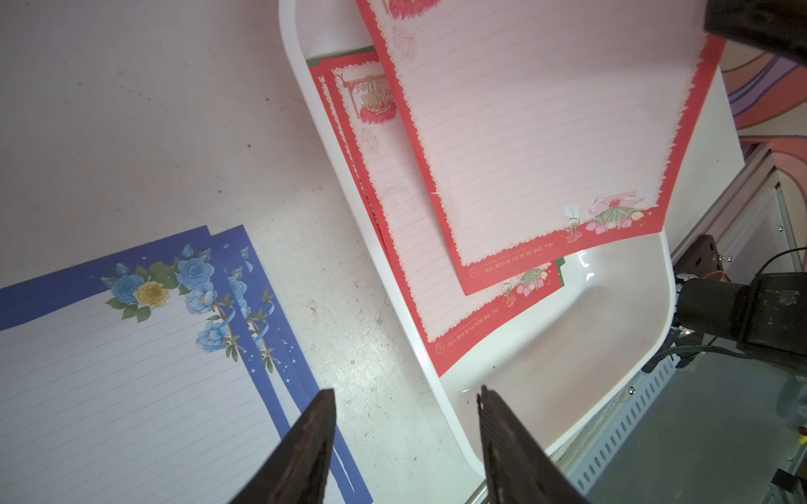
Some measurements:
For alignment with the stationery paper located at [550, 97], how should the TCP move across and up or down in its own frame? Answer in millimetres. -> Right 95 millimetres and up 87 millimetres
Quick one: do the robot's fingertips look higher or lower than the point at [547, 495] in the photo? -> Higher
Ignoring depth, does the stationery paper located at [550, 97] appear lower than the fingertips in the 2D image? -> No
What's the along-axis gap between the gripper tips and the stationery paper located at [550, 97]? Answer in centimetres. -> Approximately 14.2 centimetres
